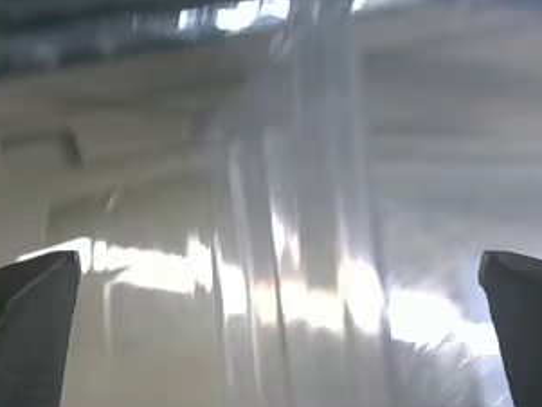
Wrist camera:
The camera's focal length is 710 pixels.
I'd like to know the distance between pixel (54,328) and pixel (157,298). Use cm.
9.3 centimeters
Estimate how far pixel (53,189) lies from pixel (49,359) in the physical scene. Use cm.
9.7 centimeters
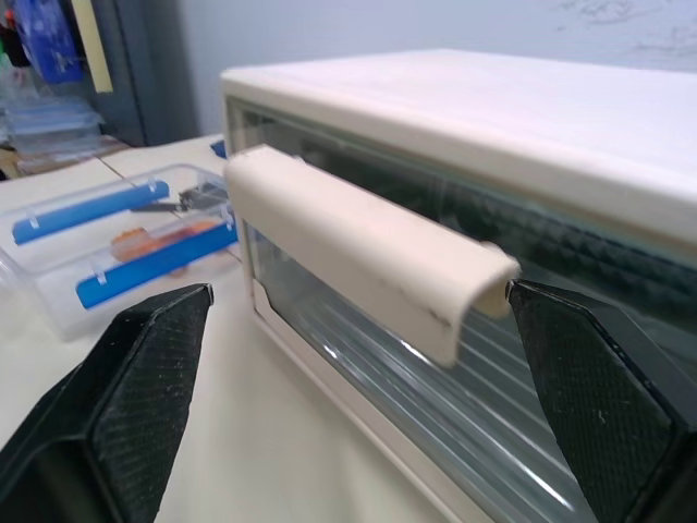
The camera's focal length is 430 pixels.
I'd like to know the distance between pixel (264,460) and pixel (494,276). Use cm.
20.0 centimeters
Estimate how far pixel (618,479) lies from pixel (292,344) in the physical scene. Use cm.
21.5 centimeters
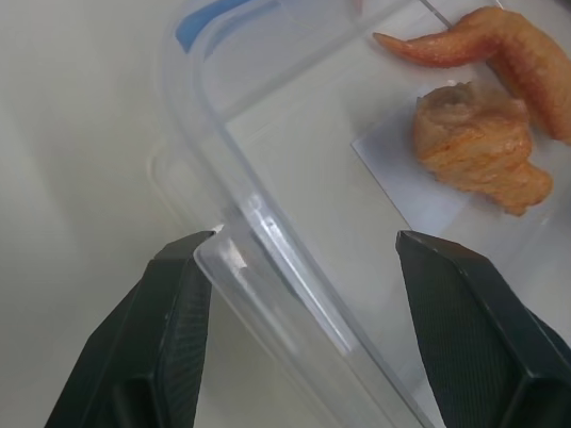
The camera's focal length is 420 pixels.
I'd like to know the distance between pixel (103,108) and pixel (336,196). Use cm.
8.2 centimeters
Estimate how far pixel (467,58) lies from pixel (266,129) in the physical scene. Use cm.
9.6 centimeters
